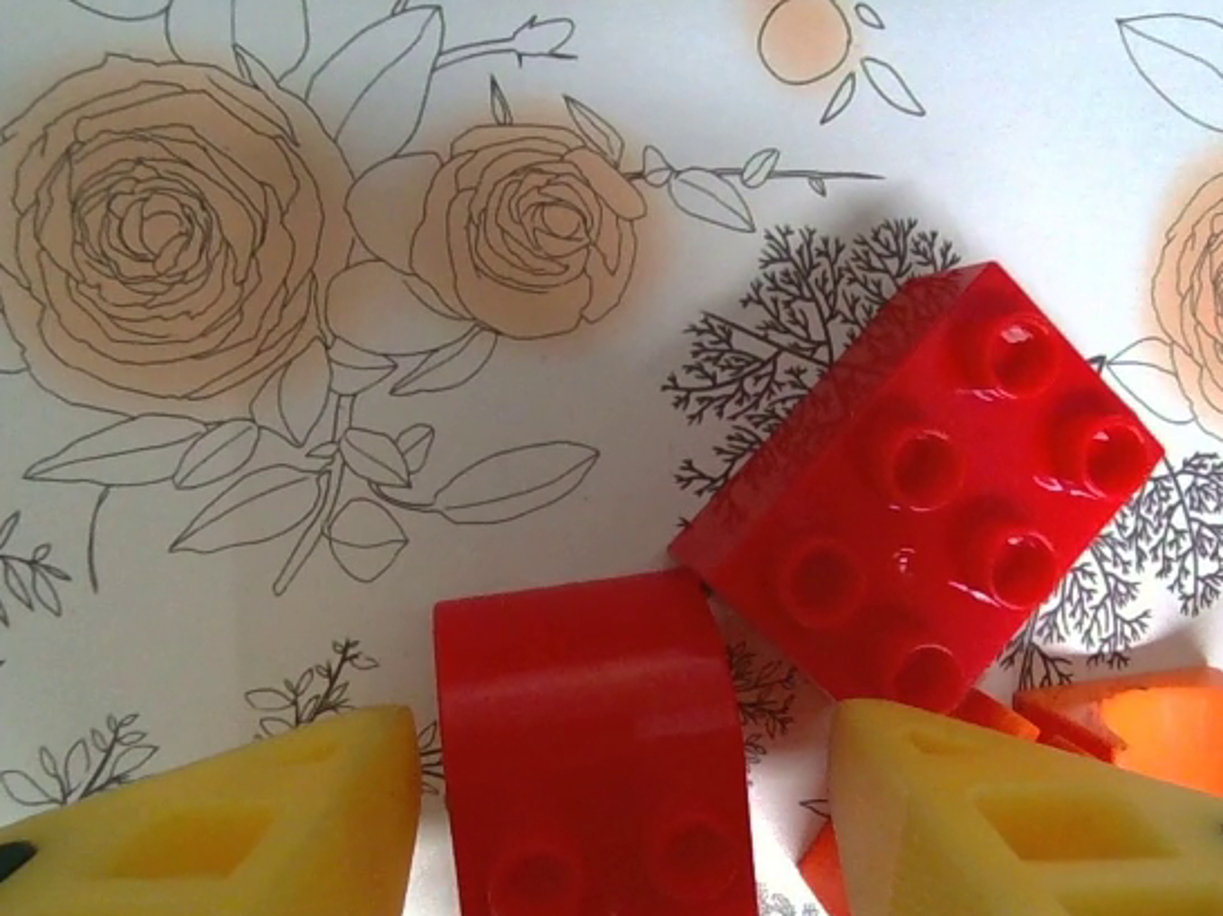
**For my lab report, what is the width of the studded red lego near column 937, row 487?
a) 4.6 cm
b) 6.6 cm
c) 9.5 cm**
a

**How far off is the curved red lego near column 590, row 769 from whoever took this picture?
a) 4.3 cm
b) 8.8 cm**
b

